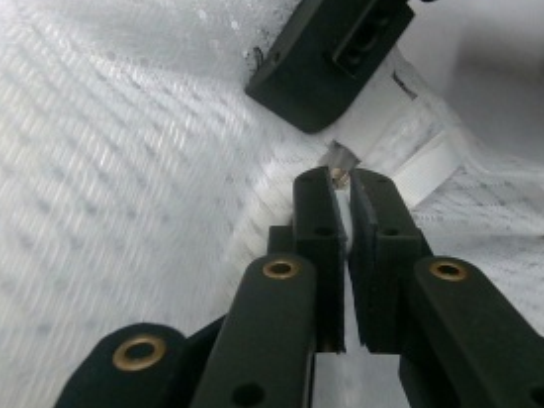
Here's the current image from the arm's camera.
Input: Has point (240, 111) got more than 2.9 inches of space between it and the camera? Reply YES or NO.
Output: YES.
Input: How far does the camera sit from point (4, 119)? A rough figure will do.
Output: It's roughly 5 inches from the lens.
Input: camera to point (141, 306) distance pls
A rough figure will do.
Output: Estimated at 4 inches.
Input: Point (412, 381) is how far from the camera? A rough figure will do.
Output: Roughly 3 inches from the viewpoint.
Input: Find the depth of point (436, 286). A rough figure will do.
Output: The depth is 3 inches.
